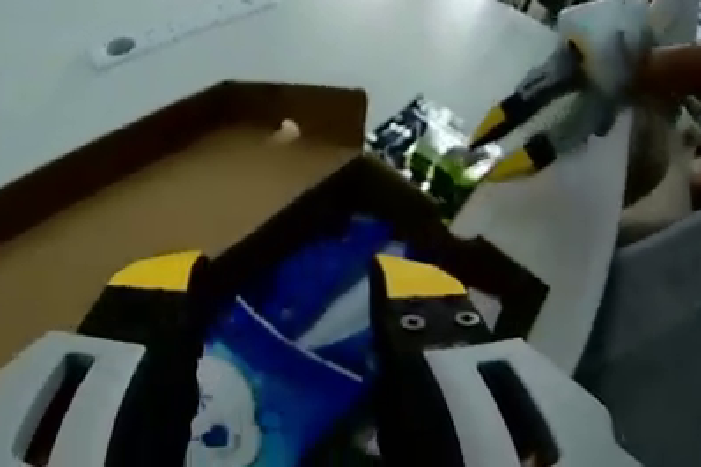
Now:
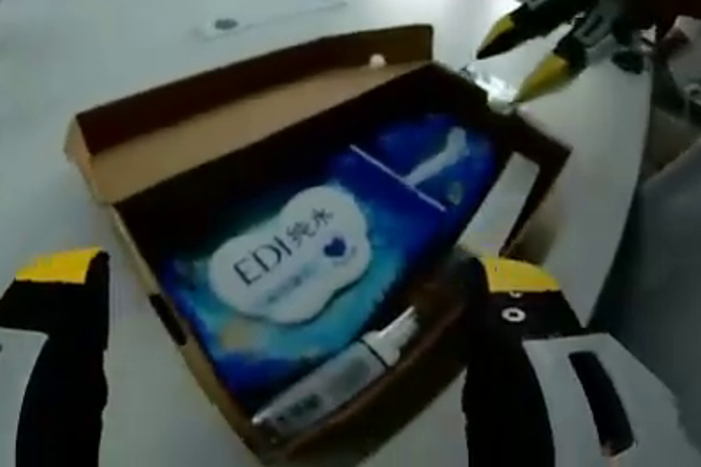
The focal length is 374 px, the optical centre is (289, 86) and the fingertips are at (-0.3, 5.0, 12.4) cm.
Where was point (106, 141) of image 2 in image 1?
out of view
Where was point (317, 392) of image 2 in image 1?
out of view
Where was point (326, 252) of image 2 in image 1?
[206, 442]
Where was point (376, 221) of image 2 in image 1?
[266, 397]
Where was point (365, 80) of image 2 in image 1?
[272, 169]
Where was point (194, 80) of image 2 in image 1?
[53, 168]
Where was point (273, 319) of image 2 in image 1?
out of view
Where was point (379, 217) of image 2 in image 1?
[271, 392]
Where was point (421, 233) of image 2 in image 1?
[326, 407]
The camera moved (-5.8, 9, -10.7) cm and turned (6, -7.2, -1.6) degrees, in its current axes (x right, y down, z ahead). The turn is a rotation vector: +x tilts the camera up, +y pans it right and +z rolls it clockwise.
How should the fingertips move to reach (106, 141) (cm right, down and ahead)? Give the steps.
Match in image 1: out of view, so can't triangulate
Depth: about 31.5 cm
Right of the camera: about -17.0 cm
Down from the camera: about 5.2 cm
From the fingertips = (right, down, depth) - fingertips = (-17.0, 5.2, 31.5) - (-0.3, 5.0, 12.4) = (-16.7, 0.2, 19.1) cm
Between the fingers? no
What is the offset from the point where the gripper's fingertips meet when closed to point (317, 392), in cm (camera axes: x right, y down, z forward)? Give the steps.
Match in image 1: out of view, so can't triangulate
Depth: about 14.8 cm
Right of the camera: about 1.5 cm
Down from the camera: about 16.1 cm
From the fingertips = (right, down, depth) - fingertips = (1.5, 16.1, 14.8) - (-0.3, 5.0, 12.4) = (1.8, 11.1, 2.4) cm
Between the fingers? no
